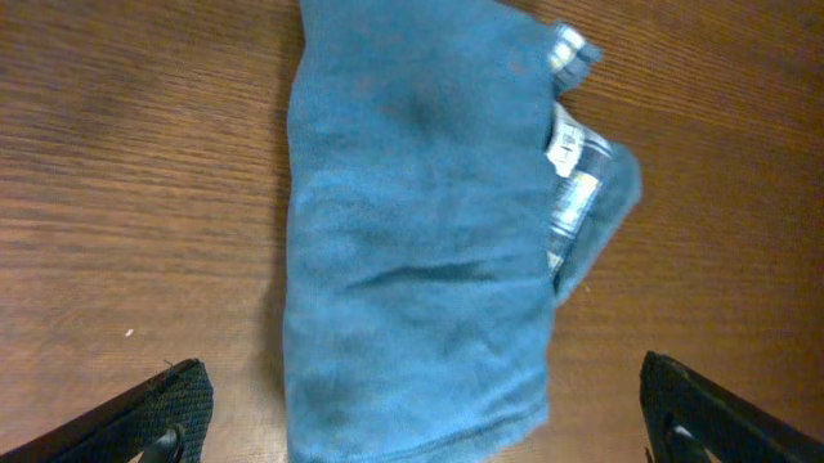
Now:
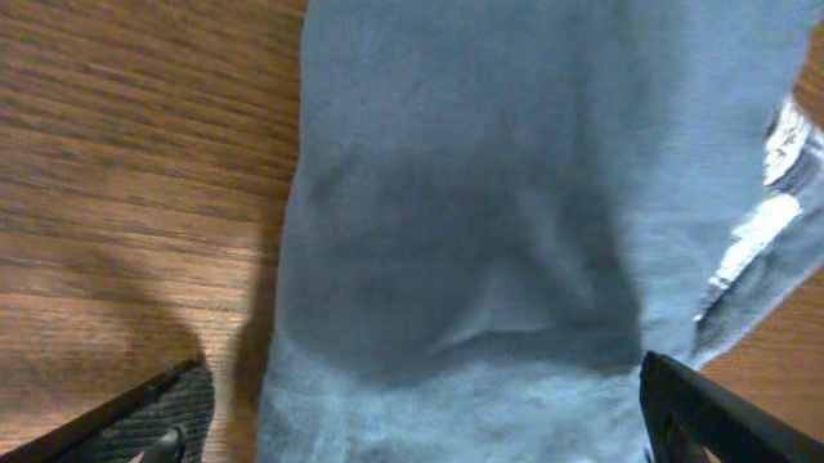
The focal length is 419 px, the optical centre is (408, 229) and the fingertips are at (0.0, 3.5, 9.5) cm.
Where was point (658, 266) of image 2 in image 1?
[502, 223]
